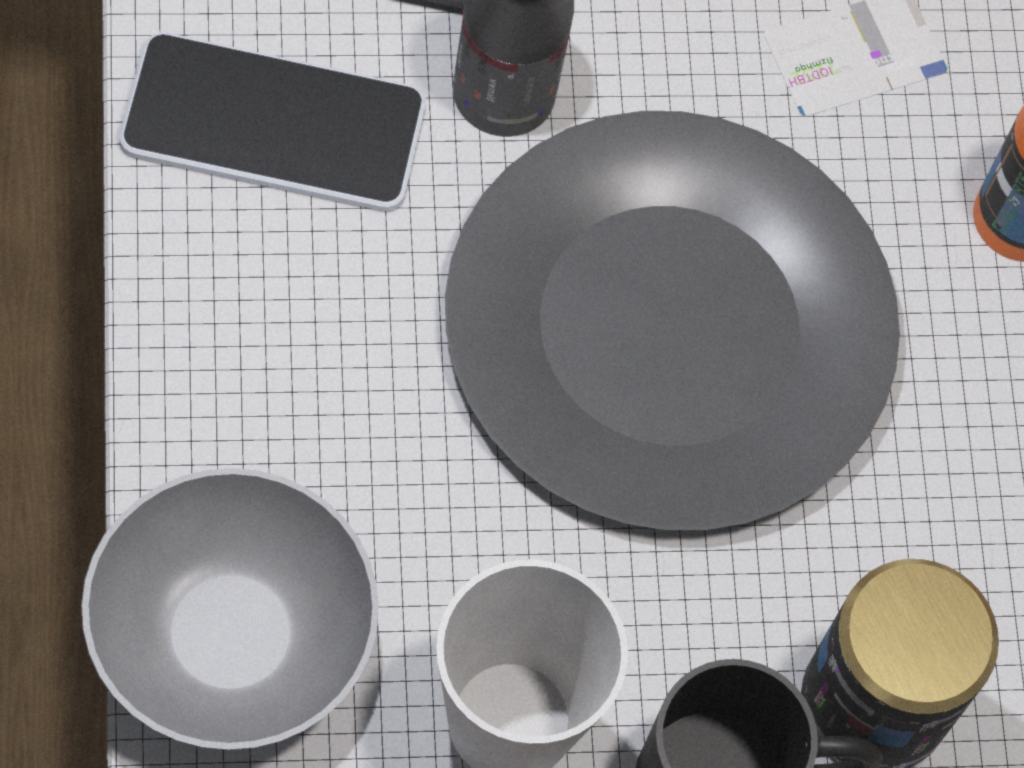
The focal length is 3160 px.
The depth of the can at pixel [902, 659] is 4.7 feet.
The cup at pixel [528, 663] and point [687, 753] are 0.3 feet apart.
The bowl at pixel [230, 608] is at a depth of 5.0 feet.
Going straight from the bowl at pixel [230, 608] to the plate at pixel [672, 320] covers 0.9 feet.
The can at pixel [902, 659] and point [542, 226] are 1.0 feet apart.
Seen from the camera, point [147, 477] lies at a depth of 5.1 feet.
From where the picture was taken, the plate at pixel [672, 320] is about 5.3 feet away.
